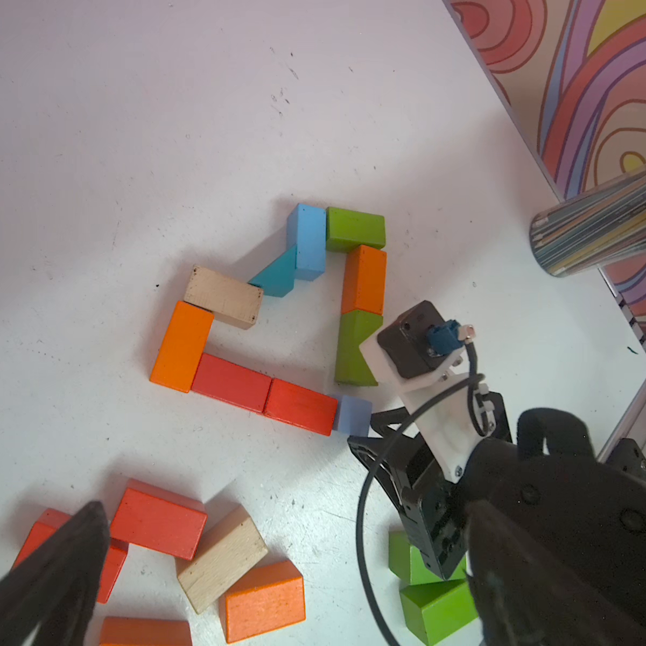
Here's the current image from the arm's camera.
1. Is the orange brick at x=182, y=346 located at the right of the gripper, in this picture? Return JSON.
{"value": false}
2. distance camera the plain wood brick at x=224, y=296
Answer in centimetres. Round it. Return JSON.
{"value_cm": 28}
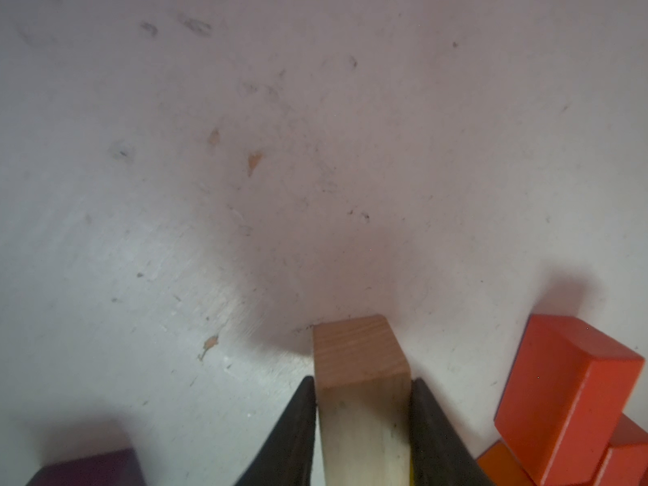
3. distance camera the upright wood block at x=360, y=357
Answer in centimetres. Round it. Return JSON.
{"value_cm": 9}
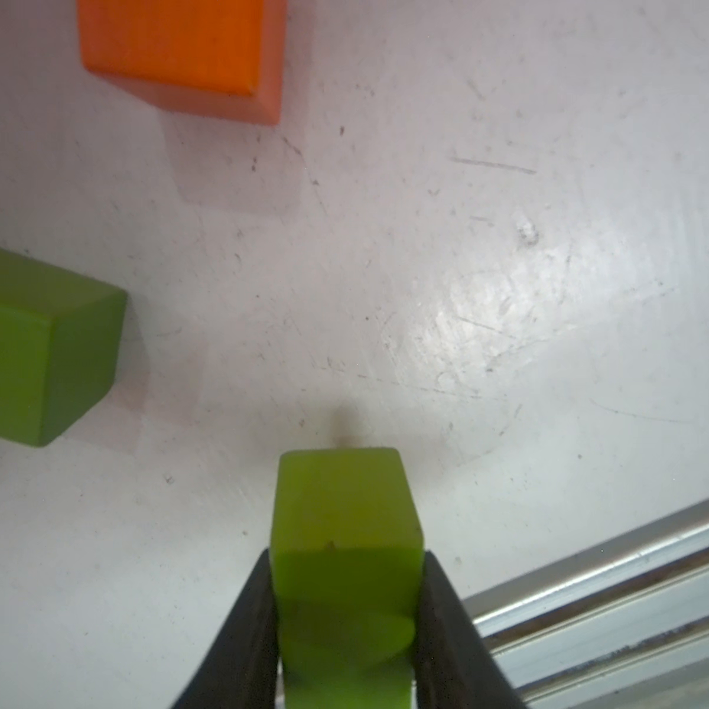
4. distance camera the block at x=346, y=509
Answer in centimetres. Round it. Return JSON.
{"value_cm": 8}
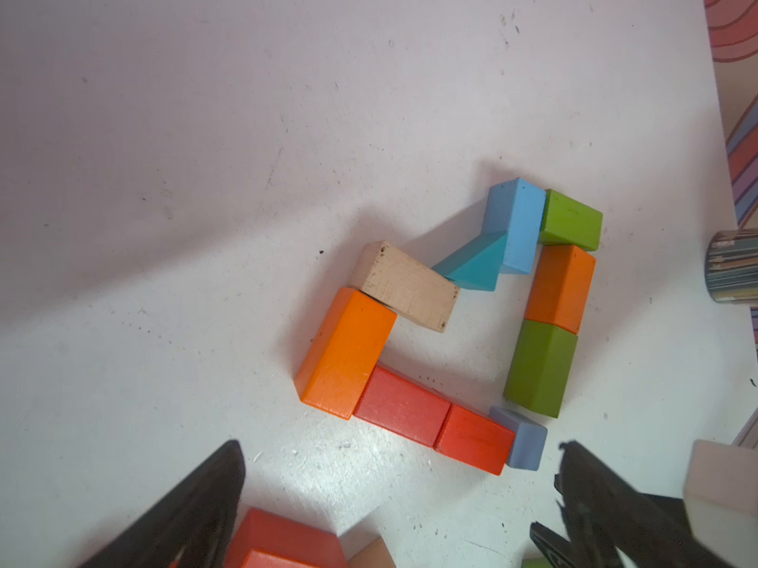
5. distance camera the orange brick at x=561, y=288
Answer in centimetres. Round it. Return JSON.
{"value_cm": 24}
